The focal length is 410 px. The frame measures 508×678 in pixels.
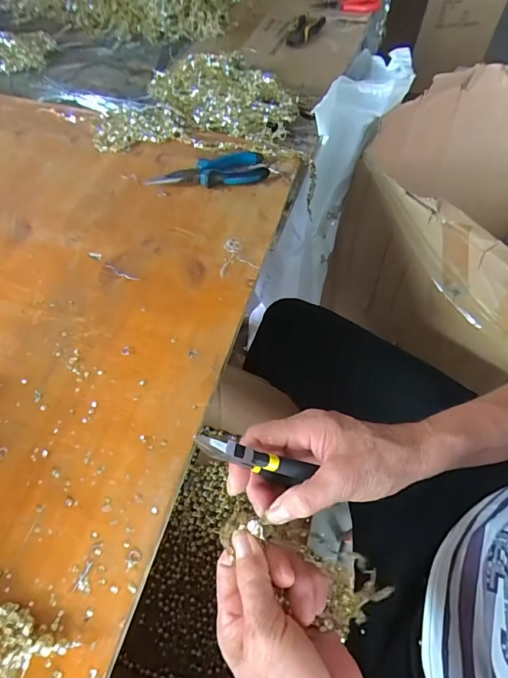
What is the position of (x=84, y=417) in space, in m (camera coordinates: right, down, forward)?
(-0.147, 0.068, 0.354)

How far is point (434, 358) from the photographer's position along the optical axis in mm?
646

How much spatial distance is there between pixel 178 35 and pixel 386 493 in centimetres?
84.9

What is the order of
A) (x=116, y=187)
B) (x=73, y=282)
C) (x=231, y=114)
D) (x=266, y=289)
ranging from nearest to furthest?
(x=73, y=282), (x=116, y=187), (x=231, y=114), (x=266, y=289)

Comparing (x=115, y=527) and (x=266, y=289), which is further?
(x=266, y=289)

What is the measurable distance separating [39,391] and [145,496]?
141mm

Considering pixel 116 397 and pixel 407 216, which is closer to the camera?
pixel 116 397

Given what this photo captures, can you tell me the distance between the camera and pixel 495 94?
2.538 feet

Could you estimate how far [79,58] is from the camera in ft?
2.389

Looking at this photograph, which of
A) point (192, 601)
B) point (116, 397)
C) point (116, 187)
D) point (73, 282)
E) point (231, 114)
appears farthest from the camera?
point (192, 601)

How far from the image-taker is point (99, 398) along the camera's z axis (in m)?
0.364

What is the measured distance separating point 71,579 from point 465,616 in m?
0.280

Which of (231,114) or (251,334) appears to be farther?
(251,334)

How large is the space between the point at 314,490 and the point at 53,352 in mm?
276

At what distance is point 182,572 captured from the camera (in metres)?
0.779

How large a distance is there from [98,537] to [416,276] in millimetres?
560

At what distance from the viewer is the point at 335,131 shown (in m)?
0.649

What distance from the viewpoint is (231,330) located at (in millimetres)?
406

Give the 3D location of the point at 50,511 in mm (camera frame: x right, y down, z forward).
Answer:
(-156, 132, 312)

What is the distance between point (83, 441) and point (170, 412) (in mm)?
75

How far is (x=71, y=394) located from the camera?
1.199 feet

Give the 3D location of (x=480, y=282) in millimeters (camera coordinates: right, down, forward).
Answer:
(294, -74, 529)

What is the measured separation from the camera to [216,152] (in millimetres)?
562
